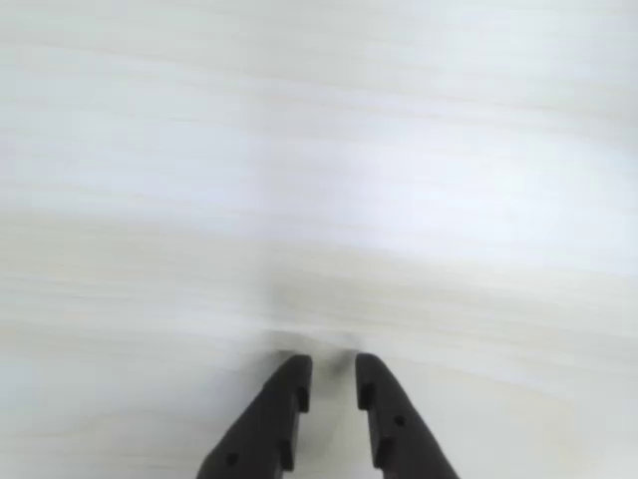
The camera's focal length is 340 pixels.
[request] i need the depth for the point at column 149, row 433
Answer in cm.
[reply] Close to 13.7cm.
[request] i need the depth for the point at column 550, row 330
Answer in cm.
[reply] Close to 13.5cm.
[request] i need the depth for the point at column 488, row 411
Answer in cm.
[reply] Close to 13.7cm.
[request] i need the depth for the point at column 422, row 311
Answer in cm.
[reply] Close to 13.5cm.
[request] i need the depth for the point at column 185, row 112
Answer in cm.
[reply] Close to 13.2cm.
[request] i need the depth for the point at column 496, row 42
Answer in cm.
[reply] Close to 13.1cm.
